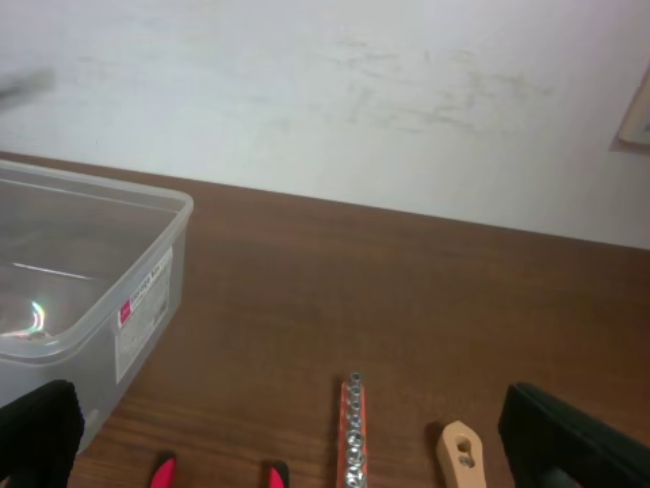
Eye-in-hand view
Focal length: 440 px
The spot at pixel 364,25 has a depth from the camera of 52.4 cm.
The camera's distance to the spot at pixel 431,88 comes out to 55.5 cm.
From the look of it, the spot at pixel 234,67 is 55.2 cm from the camera.
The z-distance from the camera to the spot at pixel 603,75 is 53.9 cm.
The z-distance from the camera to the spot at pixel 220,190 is 60.5 cm.
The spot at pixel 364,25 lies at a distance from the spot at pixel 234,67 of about 16.8 cm.
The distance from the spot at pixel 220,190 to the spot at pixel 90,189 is 27.3 cm.
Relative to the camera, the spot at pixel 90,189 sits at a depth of 33.7 cm.
